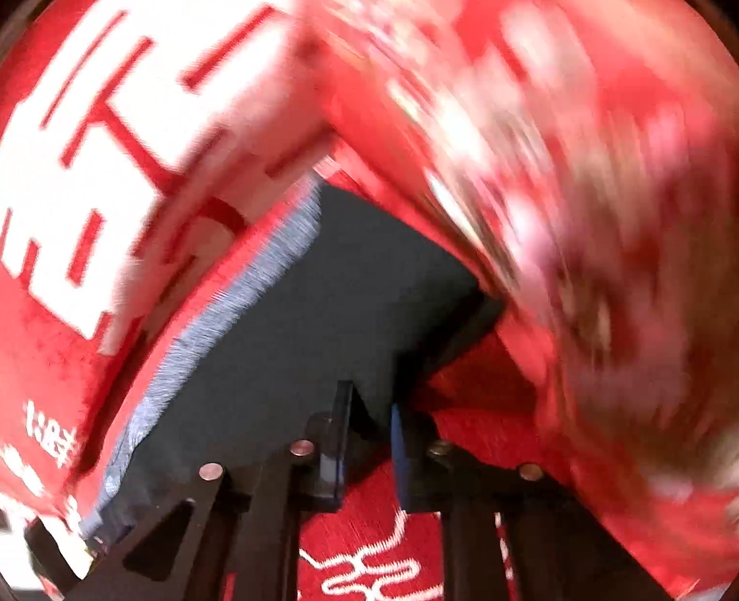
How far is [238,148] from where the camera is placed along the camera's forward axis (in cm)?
17.2

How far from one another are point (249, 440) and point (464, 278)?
14.8 cm

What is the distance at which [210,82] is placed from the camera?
0.13m

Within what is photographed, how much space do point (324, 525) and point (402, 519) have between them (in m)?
0.05

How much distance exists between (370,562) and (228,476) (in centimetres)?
11.1

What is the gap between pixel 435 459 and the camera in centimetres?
6.8

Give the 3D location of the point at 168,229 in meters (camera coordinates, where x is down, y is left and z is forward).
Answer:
(-0.055, 0.149, 0.183)

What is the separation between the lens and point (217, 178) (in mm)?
181

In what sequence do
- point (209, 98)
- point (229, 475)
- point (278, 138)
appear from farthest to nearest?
1. point (278, 138)
2. point (209, 98)
3. point (229, 475)

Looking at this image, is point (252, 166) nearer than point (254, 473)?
No

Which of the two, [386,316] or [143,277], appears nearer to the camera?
[386,316]

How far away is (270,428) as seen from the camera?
0.492 ft

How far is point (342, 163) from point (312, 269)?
92 mm

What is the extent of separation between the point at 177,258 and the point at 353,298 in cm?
17.3

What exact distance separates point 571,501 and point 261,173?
255mm

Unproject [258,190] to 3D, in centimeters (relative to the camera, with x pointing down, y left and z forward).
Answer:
(-9.2, 9.1, 22.4)

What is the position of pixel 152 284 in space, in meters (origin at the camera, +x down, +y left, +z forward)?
(-0.016, 0.188, 0.209)

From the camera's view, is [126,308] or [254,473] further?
[126,308]

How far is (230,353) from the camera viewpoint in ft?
0.59

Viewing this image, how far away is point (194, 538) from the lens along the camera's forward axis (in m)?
0.04

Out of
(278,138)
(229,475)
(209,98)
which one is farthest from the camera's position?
(278,138)

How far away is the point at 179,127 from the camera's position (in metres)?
0.14

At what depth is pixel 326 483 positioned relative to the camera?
0.06 m
